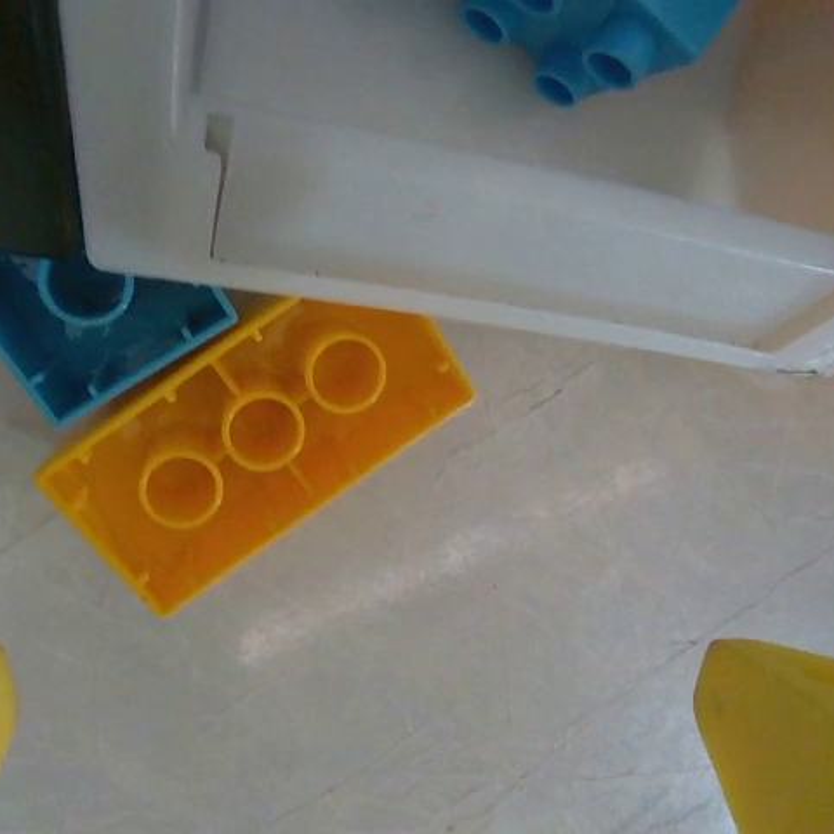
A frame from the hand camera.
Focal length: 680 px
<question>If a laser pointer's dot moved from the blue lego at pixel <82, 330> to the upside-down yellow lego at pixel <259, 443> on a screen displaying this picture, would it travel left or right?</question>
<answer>Right.</answer>
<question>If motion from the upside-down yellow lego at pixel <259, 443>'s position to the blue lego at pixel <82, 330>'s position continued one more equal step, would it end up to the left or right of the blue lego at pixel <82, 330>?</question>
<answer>Left.</answer>
